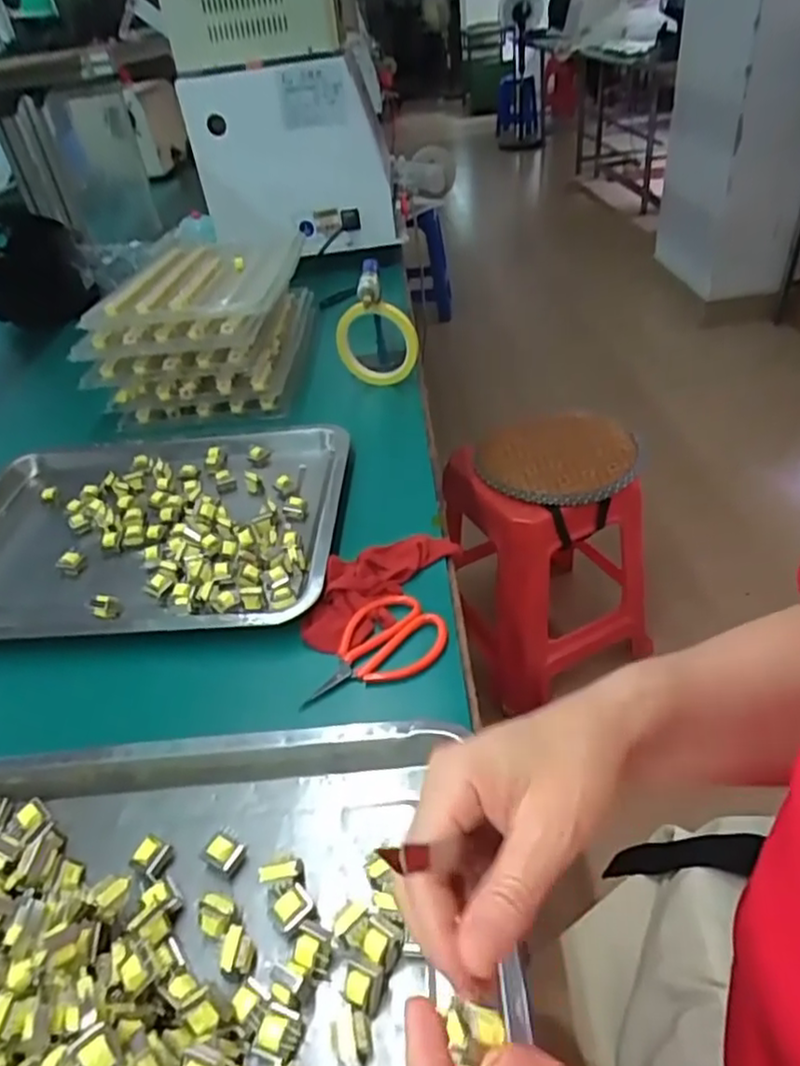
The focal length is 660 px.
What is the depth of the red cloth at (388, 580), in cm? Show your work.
Edge pixels: (311, 647), (444, 537)
True size ≈ 13.9 cm
Apparent size = √((444 - 311)² + (647 - 537)²) = 173 px
Depth = focal length · true size / apparent size = 660 · 13.9 / 173 = 53.0 cm
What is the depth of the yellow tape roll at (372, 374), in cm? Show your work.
Edge pixels: (379, 301), (379, 386)
True size ≈ 10.2 cm
Apparent size = 386 - 301 = 85 px
Depth = focal length · true size / apparent size = 660 · 10.2 / 85 = 79.2 cm
